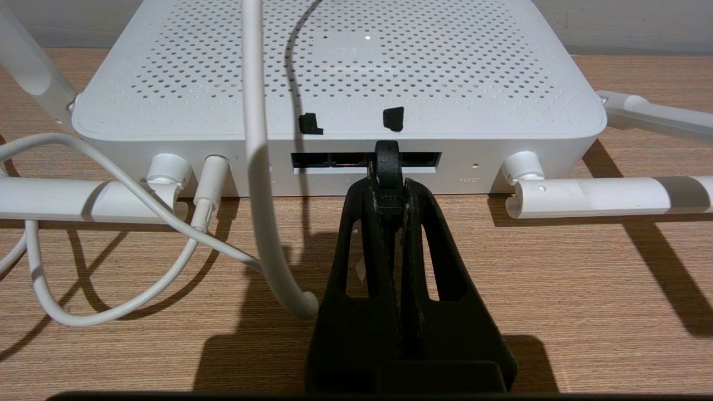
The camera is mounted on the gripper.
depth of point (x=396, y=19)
~0.170 metres
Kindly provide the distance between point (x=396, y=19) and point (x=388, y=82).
~0.048 metres
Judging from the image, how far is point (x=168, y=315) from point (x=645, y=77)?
~0.277 metres
